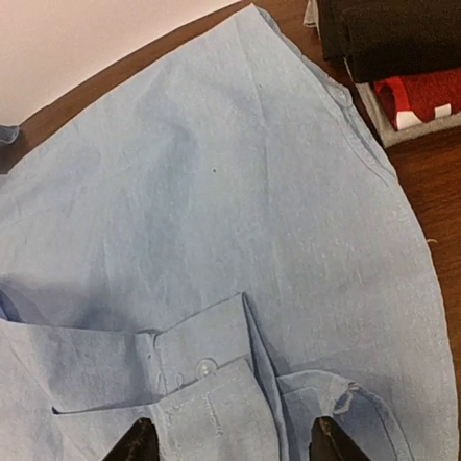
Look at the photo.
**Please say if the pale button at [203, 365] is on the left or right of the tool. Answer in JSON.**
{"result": "left"}

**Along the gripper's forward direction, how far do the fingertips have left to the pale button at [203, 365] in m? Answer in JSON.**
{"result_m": 0.069}

